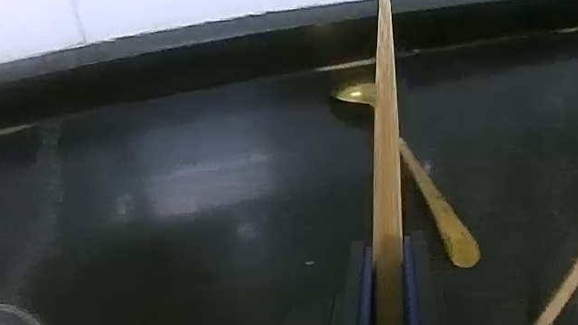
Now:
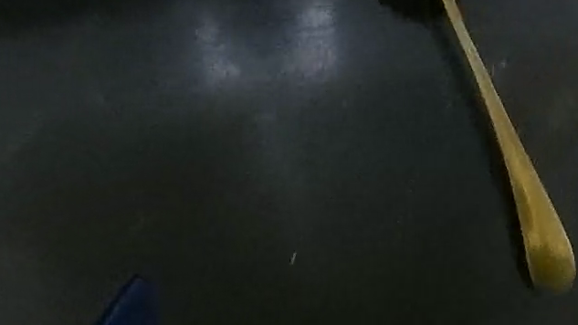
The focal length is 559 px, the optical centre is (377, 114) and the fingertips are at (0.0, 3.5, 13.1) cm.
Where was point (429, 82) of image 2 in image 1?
[373, 162]
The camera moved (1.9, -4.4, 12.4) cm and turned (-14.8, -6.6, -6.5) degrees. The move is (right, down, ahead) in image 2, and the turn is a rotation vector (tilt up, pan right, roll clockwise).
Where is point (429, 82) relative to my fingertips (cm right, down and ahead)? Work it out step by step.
Match in image 1: (373, 162)
Lens distortion: small
With the camera's turn undone = (373, 162) rotated by (14.8, 6.6, 6.5) degrees = (441, 19)
Shift in y = 19 - 82 = -63 px
Pixels from centre = 19 - 114 = -95 px
Depth = (focal length * move down - pixels from centre * move ahead) / shift = (559 * (-4.4) - (-95) * 12.4) / (-63) = (-2459.6 - (-1178)) / (-63) = -1281.6 / (-63) = 20.3 cm
Right of the camera = (x - centre x) * depth / focal length = (429 - 377) * 20.3 / 559 = 1.9 cm
Down from the camera = (y - centre y) * depth / focal length = (82 - 114) * 20.3 / 559 = -1.2 cm
From the fingertips = (right, down, depth) - fingertips = (1.9, -1.2, 20.3) - (0.0, 3.5, 13.1) = (1.9, -4.7, 7.2) cm
Is that point where the fingertips would close? no
